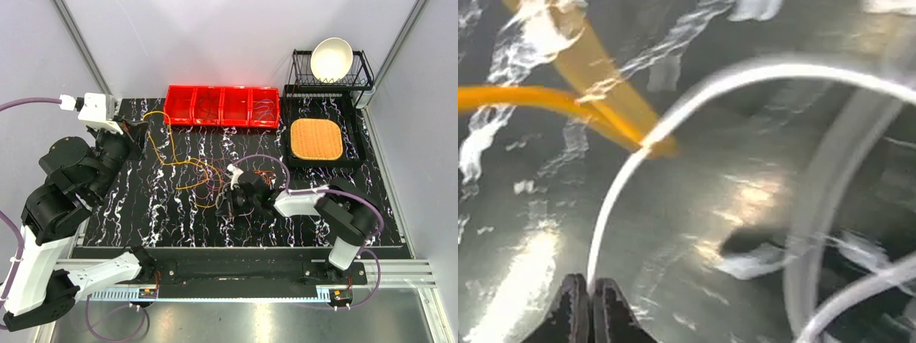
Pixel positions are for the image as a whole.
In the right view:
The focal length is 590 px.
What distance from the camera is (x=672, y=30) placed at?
17.2 centimetres

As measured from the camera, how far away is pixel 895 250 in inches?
5.63

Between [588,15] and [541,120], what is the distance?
4.0 centimetres

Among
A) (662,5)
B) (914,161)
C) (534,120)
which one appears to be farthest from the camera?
(534,120)

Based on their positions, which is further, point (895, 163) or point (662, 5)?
point (662, 5)

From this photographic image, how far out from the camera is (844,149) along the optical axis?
148 mm

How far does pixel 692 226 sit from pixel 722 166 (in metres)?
0.020

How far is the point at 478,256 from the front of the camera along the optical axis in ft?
0.746

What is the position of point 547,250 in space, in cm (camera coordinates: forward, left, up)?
(20.5, 5.0, -2.8)

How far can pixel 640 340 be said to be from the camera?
99 millimetres

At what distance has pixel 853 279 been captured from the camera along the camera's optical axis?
0.486 ft

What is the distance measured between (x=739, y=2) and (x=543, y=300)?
0.400ft

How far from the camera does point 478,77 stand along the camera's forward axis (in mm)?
219

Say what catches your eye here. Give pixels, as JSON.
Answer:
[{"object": "white cable", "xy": [789, 73]}]

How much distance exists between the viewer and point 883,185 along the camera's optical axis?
0.144 meters

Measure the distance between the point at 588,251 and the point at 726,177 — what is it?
0.191 feet

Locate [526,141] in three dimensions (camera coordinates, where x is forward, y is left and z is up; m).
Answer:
(0.207, 0.058, 0.011)

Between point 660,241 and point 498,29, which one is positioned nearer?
point 660,241
